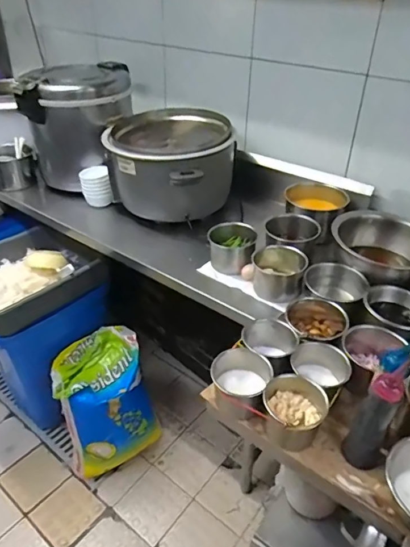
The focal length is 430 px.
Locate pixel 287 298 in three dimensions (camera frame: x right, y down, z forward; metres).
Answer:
(0.212, 0.064, 1.092)

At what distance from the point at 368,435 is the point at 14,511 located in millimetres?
1291

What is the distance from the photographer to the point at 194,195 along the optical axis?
1.345m

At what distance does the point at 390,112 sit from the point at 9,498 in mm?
1738

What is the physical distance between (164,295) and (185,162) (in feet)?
2.044

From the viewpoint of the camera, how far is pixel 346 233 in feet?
4.059

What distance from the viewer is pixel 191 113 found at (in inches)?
57.52

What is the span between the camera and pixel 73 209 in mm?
1513

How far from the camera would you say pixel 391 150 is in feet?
4.025

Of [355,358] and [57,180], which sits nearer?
[355,358]

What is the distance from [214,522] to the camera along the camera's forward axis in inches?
56.63

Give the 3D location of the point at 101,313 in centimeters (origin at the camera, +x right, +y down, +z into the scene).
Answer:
(-40.8, 15.7, 170.3)

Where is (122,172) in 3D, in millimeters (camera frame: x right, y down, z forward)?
(-254, -310, 1315)

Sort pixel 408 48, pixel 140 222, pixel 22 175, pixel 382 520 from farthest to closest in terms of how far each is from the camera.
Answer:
pixel 22 175, pixel 140 222, pixel 408 48, pixel 382 520

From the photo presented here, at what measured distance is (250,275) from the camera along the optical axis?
44.71 inches

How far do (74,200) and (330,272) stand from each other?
0.925 m

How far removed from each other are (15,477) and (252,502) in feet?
2.788

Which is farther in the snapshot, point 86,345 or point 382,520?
point 86,345

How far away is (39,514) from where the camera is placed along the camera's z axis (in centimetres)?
146.6

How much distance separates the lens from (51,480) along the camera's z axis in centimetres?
154.3

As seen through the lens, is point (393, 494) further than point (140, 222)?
No

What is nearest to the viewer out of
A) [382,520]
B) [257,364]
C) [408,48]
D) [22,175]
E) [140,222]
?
[382,520]

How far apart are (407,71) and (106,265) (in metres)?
1.065
